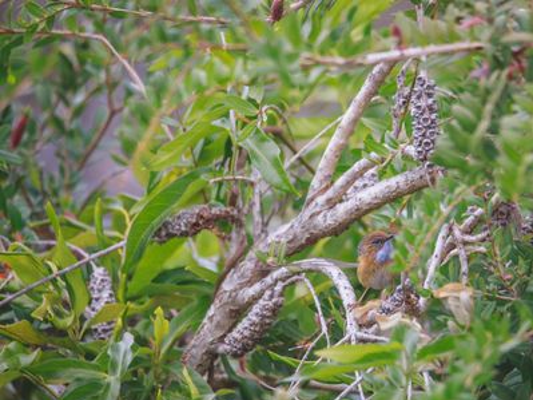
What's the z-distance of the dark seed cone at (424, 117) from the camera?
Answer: ~1.22 m
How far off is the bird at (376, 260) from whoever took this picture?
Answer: ~1.45 m
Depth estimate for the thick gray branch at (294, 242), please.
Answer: ~1.40 m
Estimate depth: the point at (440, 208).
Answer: ~1.07 m
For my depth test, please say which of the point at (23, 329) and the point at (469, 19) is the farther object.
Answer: The point at (23, 329)
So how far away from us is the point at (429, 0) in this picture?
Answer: ~1.25 m
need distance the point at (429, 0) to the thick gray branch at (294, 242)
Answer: ~0.31 m
